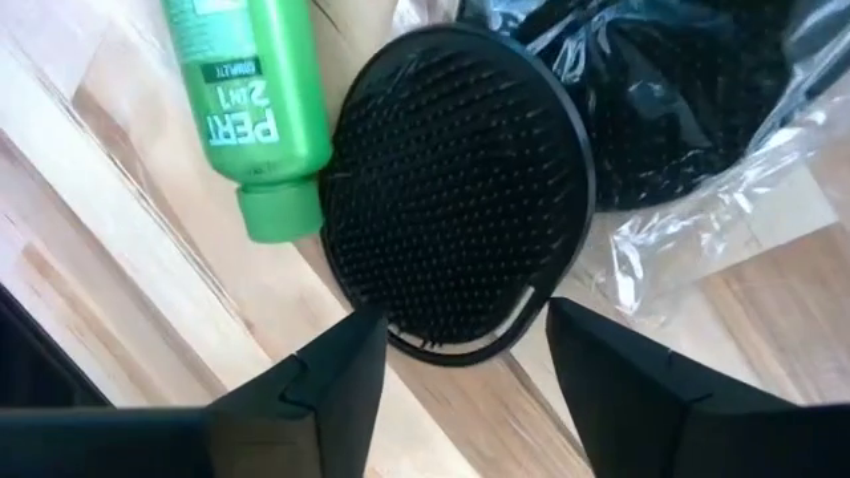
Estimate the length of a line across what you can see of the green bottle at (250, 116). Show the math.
Real size ≈ 3.4 cm
Edges: (198, 126), (324, 103)
Size in the image = √((324 - 198)² + (126 - 103)²) = 128 px
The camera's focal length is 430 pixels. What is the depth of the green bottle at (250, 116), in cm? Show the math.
Distance from the camera = focal length · real size / size in the image = 430 · 3.4 / 128 = 11.4 cm
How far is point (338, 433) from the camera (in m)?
0.07
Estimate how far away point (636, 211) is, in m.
0.10
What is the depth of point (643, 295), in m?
0.11
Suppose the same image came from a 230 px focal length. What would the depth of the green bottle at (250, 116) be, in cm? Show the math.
Distance from the camera = focal length · real size / size in the image = 230 · 3.4 / 128 = 6.1 cm
